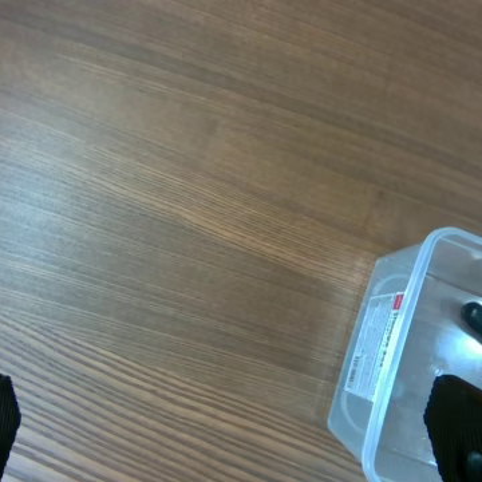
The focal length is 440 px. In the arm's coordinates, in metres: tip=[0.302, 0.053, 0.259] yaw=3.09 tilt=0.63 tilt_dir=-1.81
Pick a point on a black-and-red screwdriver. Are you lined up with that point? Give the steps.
Black-and-red screwdriver: at (479, 316)
Going straight down, the gripper lands at: (180, 333)
Offset right in the picture ≈ 0.265 m
Offset up in the picture ≈ 0.016 m
Picture right, in the arm's axes = (cos(yaw), sin(yaw)) = (cos(3.09), sin(3.09)) = (-0.999, 0.052)
Picture up, in the arm's axes = (-sin(yaw), cos(yaw)) = (-0.052, -0.999)
Move = offset right × picture right + offset up × picture up = 0.265 × (-0.999, 0.052) + 0.016 × (-0.052, -0.999) = (-0.266, -0.002) m
New position = tip + move = (0.302, 0.053) + (-0.266, -0.002) = (0.036, 0.051) m
Distance to move = √((-0.266)² + (-0.002)²) = 0.266 m
Lined up (within 0.02 m)? 0.266 ≥ 0.02, so no
